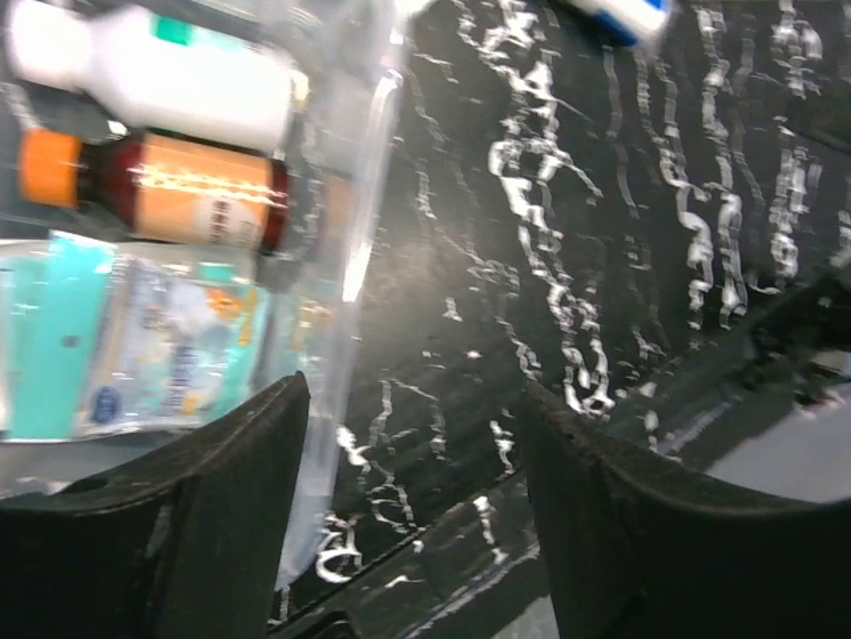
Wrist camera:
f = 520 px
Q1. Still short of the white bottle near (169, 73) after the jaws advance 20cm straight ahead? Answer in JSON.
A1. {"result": false}

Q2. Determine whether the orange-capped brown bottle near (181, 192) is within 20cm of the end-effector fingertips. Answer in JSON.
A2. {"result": true}

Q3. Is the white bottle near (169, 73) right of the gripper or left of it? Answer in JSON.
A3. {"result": "left"}

